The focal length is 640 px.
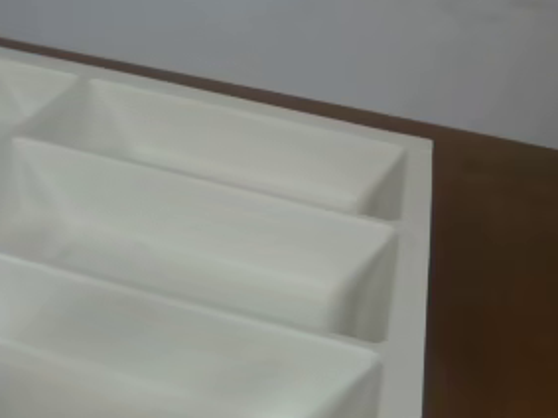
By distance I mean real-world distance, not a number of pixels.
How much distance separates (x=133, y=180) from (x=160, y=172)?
19mm

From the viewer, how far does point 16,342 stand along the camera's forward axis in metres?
0.323

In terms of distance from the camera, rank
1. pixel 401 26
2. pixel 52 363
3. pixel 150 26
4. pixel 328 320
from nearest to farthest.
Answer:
pixel 52 363 < pixel 328 320 < pixel 401 26 < pixel 150 26

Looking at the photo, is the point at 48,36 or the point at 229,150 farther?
the point at 48,36

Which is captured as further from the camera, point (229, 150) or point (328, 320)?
point (229, 150)

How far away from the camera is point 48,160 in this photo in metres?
0.400

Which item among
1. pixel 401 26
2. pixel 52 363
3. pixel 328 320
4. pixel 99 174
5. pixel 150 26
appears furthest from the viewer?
pixel 150 26

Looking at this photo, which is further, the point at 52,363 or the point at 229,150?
the point at 229,150

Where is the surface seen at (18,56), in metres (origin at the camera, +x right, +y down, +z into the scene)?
(-0.204, -0.120, 0.494)

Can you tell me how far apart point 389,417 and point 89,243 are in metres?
0.223

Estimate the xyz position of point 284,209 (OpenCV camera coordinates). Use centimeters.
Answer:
(0.4, 0.0, 37.7)

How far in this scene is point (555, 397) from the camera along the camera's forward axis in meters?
0.344

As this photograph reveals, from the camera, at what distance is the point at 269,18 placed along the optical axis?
58.9 centimetres

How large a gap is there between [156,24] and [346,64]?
0.188 metres

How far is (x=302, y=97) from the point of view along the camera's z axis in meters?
0.626

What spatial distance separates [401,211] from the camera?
378 mm

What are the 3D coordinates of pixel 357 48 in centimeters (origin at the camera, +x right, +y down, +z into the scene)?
(7.4, -15.1, 58.9)

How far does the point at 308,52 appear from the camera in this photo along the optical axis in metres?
0.600

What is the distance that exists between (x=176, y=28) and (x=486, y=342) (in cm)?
41.0

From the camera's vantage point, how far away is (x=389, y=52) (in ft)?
1.917

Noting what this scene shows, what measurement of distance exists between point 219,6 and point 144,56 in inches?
3.78

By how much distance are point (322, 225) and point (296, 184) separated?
0.111 metres

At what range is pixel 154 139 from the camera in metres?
0.490
